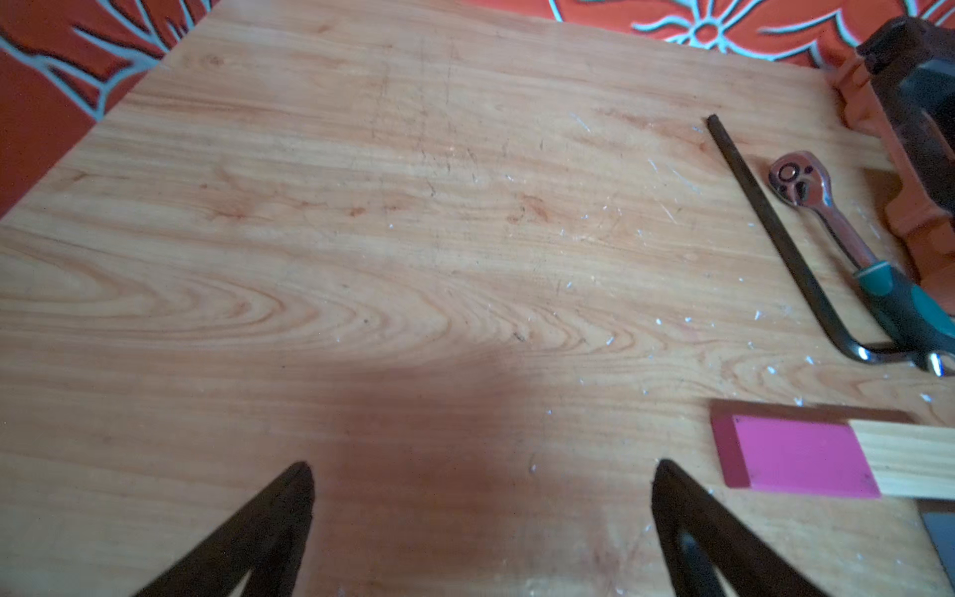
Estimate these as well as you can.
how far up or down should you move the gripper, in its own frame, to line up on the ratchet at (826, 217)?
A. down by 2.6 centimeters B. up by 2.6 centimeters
B
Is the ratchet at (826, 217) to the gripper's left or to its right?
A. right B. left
A
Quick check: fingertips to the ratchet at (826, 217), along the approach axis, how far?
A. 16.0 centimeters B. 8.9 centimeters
A
